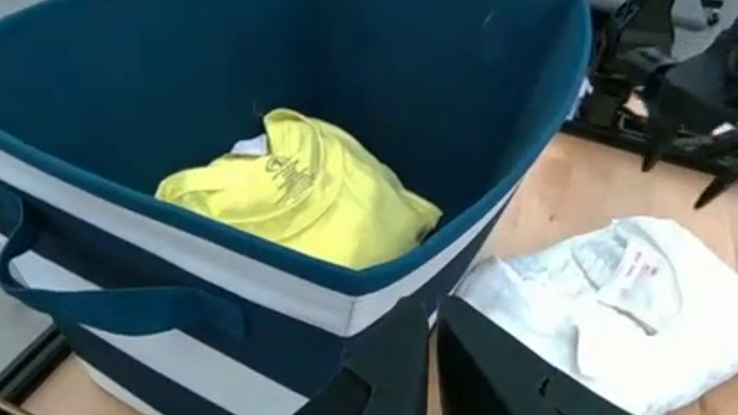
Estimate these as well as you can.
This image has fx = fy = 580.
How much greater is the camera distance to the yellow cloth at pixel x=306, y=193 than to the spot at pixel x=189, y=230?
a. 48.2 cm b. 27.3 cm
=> b
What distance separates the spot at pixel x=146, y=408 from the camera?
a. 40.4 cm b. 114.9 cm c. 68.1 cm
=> a
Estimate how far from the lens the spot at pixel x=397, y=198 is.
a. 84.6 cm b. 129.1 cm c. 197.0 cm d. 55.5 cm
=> d
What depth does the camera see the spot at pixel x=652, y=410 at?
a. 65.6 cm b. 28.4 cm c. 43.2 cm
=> c
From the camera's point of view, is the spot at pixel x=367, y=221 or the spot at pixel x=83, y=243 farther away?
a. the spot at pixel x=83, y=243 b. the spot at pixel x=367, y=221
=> b
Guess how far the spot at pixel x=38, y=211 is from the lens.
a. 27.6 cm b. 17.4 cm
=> a
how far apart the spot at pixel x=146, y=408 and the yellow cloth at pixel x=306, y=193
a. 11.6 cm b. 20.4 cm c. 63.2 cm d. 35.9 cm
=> b
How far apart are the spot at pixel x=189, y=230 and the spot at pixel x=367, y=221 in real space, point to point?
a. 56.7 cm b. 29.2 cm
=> b
